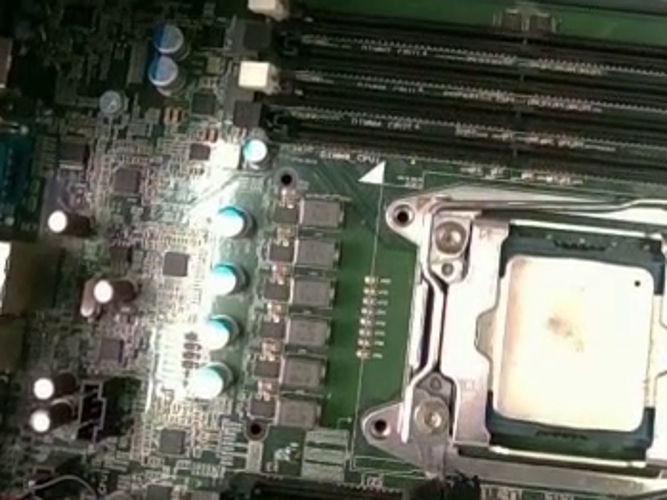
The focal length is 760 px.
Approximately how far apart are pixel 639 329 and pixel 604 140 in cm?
5.0

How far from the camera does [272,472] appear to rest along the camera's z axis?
0.666 feet

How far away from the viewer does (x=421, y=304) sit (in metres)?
0.197

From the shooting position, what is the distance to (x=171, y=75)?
0.654 ft

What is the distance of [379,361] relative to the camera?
0.661 ft

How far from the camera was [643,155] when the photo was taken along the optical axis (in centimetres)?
19.6

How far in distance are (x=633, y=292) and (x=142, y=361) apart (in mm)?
129

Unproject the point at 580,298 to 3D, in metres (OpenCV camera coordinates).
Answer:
(0.063, 0.012, 0.190)

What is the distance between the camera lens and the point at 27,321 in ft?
0.681

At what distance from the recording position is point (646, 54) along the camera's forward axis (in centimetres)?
19.6

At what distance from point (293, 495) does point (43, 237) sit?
0.312ft

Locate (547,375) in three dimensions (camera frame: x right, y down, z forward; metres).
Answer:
(0.054, 0.032, 0.191)

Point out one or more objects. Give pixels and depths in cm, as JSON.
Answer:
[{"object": "cpu cover", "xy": [448, 300], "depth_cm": 19.5}]

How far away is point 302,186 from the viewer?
204 mm

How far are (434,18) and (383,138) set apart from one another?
0.036 m
